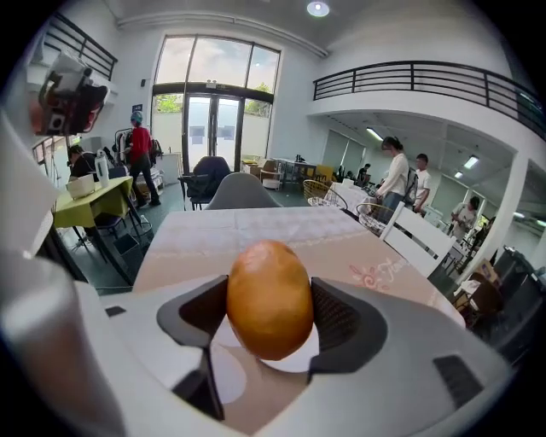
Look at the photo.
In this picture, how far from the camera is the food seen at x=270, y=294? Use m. around 0.07 meters
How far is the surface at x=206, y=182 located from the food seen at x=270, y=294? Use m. around 1.46 meters
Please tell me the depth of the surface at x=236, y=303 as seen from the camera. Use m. around 0.07 meters
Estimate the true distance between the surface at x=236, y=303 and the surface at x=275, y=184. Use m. around 3.37 meters
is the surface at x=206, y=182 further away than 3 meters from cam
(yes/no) no
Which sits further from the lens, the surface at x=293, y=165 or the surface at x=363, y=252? the surface at x=293, y=165
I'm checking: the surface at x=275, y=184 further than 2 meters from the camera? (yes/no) yes
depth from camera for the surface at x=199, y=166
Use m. around 1.34 meters
